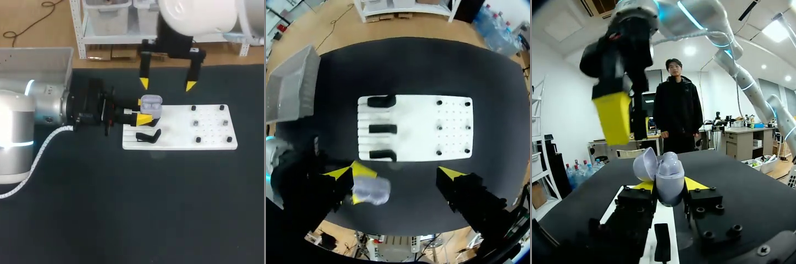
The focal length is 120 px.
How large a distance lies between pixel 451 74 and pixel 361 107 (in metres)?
0.25

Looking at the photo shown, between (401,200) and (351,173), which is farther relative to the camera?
(401,200)

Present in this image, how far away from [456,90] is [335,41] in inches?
64.66

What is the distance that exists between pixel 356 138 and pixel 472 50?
0.45m

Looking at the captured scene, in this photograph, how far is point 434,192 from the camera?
0.28 meters

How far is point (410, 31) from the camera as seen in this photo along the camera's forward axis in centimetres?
95.7

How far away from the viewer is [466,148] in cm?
26.4

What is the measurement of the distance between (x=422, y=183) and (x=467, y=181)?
24.5 cm

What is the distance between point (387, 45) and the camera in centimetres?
26.8

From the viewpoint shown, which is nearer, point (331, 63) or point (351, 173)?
point (351, 173)

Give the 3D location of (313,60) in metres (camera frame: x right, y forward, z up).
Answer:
(-0.273, 0.246, 0.226)

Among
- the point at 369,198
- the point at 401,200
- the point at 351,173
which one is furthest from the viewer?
the point at 401,200

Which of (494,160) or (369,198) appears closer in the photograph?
(369,198)

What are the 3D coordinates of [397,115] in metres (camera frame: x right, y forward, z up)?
(-0.001, 0.271, 0.038)

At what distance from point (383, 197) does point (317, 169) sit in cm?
11.0

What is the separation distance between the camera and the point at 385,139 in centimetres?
27.7

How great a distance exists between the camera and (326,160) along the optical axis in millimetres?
153

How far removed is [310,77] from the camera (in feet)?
0.83

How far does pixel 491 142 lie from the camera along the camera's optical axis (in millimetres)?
262

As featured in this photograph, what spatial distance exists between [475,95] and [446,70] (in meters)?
0.11

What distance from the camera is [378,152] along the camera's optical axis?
10.16 inches

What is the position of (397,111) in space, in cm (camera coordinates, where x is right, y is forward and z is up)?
(-0.1, 27.0, 4.8)

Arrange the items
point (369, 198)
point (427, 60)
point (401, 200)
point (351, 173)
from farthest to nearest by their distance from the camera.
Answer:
point (401, 200) > point (427, 60) > point (369, 198) > point (351, 173)
